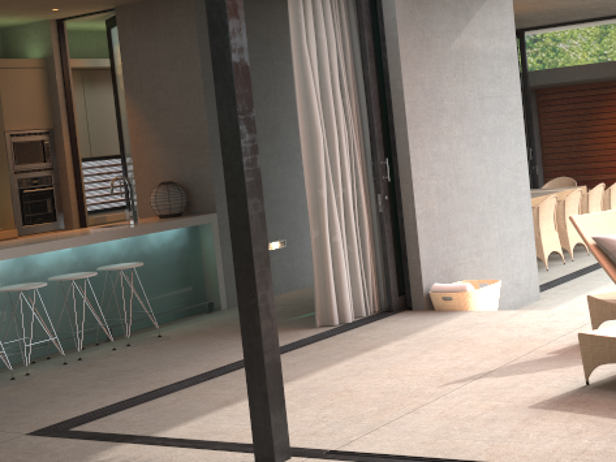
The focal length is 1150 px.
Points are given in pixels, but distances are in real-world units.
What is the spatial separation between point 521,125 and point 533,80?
27.2 ft

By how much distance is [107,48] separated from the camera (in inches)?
528

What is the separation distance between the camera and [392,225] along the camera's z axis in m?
9.63

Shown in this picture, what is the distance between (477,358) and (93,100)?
6682 millimetres

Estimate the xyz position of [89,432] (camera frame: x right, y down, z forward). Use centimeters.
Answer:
(-120, 111, 653)

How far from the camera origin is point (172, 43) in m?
10.9

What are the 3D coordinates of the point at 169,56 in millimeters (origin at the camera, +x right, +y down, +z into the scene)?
(-1283, -1638, 10905)

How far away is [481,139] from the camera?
10471mm

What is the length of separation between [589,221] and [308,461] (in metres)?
3.16

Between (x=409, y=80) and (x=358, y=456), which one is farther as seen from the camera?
(x=409, y=80)

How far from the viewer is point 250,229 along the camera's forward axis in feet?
17.5

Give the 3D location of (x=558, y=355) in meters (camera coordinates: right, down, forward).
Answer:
(1.58, 0.79, 7.18)

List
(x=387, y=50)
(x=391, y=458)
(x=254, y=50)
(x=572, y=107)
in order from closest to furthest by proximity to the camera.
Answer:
(x=391, y=458) → (x=387, y=50) → (x=254, y=50) → (x=572, y=107)

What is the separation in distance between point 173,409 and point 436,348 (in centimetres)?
193

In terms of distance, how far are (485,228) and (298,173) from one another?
225 centimetres

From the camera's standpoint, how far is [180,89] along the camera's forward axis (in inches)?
428

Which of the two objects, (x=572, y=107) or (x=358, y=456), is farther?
(x=572, y=107)

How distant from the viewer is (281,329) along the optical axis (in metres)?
9.30

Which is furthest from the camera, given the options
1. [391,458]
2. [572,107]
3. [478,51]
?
[572,107]

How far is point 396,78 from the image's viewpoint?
945cm

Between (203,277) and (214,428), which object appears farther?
(203,277)

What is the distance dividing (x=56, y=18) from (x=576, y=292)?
593cm

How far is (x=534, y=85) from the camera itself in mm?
19138
